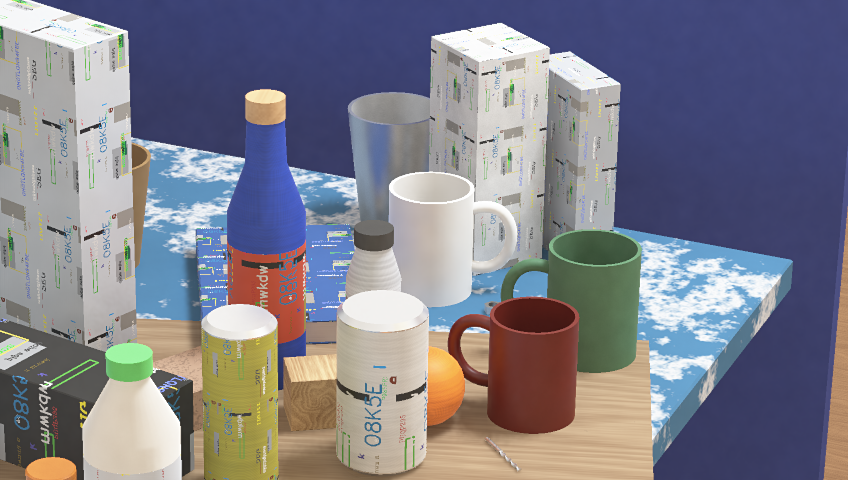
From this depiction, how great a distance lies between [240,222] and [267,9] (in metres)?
0.604

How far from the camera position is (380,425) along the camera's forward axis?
1883 millimetres

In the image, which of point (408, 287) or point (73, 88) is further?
point (408, 287)

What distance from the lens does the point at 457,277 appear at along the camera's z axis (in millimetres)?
2171

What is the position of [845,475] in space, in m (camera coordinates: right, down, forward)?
(0.590, 0.330, 3.679)

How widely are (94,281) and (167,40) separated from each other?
641mm

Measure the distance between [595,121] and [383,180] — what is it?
7.93 inches

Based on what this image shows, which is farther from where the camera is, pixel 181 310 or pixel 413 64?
pixel 413 64

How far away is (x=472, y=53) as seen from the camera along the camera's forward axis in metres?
2.170

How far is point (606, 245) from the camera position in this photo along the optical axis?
2095 millimetres

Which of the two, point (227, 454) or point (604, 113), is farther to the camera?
point (604, 113)

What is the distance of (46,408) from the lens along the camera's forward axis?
6.138 ft

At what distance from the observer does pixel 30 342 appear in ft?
6.332

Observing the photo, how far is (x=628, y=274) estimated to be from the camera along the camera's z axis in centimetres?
204.2

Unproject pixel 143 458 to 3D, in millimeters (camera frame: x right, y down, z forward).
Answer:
(-179, 140, 1682)

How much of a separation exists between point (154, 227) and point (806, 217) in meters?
0.590

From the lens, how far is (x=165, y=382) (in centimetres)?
187.4
